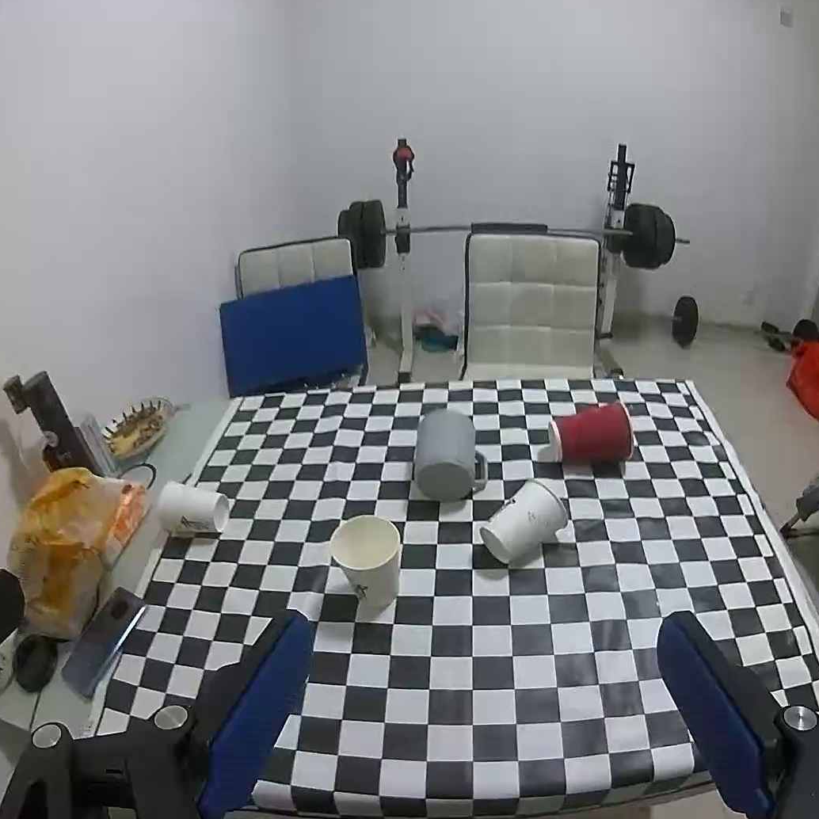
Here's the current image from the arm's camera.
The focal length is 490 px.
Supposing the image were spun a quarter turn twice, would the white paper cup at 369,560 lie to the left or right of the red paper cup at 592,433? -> Right
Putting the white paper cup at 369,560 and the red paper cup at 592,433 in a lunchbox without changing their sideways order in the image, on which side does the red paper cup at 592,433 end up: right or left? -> Right
